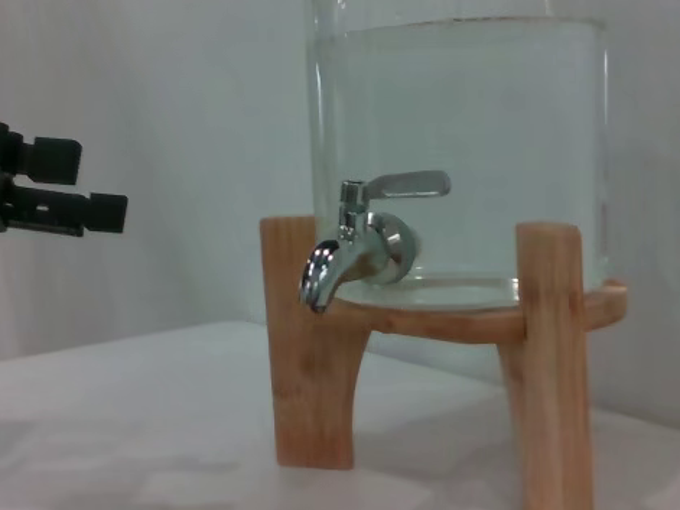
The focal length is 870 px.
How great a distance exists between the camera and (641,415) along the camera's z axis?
57.5 centimetres

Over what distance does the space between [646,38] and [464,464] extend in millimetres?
279

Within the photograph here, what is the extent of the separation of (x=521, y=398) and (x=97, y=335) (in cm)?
88.3

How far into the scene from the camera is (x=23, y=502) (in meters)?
0.480

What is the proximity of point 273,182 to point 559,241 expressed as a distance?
1.685ft

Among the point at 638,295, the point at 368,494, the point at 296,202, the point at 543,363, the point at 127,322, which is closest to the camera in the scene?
the point at 543,363

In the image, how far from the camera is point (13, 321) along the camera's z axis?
141.4cm

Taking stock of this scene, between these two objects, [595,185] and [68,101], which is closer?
[595,185]

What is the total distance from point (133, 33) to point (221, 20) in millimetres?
174

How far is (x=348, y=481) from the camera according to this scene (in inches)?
19.37

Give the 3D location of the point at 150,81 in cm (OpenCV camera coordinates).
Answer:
(-21.4, -19.7, 99.5)

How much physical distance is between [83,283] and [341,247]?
0.894 meters

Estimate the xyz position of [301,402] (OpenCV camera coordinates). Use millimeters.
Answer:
(-22, 84, 499)

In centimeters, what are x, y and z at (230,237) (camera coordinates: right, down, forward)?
(-11.6, -1.8, 92.1)

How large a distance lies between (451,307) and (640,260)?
20.4cm

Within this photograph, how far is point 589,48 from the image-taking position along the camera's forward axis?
15.84 inches

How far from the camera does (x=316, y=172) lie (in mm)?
430

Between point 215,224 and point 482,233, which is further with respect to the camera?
point 215,224

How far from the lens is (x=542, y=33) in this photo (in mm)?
390

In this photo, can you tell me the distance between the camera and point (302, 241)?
0.474 metres

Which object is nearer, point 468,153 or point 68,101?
point 468,153

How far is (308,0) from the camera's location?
1.402ft

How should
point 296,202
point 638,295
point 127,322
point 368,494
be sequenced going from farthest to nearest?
point 127,322, point 296,202, point 638,295, point 368,494
